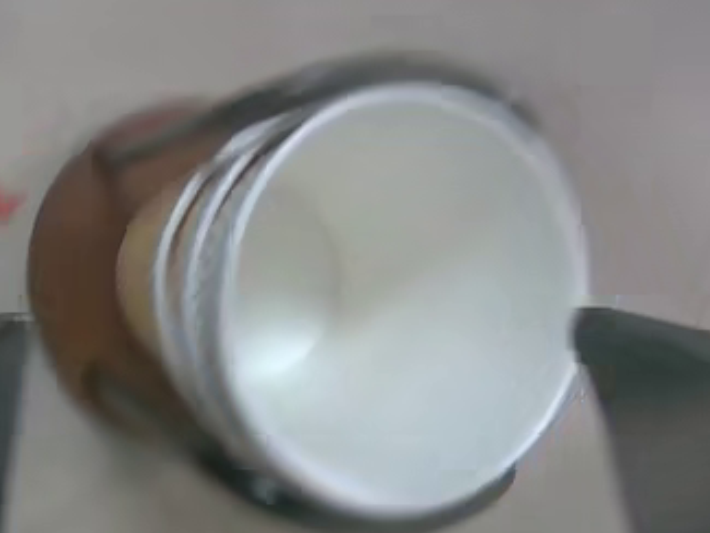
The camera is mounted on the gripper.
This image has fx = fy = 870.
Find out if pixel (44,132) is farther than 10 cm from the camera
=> yes
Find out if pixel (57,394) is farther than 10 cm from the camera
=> yes
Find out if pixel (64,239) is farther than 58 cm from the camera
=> no
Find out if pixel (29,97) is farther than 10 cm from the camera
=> yes
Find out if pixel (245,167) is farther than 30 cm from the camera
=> no
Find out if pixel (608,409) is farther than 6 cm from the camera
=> yes
